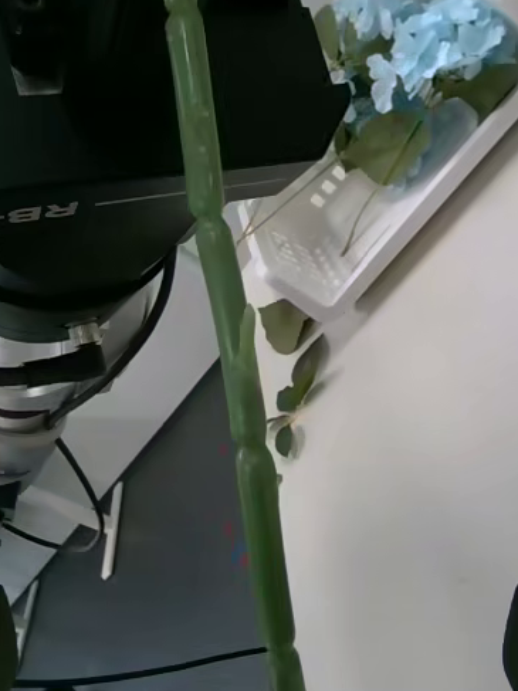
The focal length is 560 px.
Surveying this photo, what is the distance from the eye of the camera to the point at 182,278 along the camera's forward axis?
233.1 cm

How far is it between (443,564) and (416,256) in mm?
330

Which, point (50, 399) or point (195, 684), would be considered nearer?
point (50, 399)

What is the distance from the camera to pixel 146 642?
2.091 meters

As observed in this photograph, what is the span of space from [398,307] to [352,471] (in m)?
0.181

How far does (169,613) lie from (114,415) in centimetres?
100.3

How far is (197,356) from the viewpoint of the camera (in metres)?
2.614

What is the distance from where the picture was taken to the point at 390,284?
2.046ft

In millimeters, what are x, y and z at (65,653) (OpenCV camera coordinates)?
(-903, 1441, 2614)

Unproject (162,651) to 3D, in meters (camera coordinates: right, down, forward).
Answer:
(-0.340, 1.078, 1.975)

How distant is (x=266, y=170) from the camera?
12.7 centimetres

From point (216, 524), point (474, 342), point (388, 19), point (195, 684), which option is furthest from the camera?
point (216, 524)

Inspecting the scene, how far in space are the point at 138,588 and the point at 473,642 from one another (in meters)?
2.242

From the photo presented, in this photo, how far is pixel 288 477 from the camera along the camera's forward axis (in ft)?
2.008

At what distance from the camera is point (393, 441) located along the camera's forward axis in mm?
505

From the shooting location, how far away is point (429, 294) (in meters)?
0.561

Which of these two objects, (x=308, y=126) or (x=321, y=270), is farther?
(x=321, y=270)

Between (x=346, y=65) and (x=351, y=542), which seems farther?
(x=346, y=65)

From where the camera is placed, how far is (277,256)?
27.33 inches

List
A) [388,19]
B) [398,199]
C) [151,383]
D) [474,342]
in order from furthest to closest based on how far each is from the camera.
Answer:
1. [151,383]
2. [398,199]
3. [388,19]
4. [474,342]

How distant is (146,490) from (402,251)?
237.2 cm

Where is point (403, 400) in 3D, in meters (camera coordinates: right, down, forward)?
(0.133, 0.051, 0.519)

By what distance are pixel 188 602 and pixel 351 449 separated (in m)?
1.691
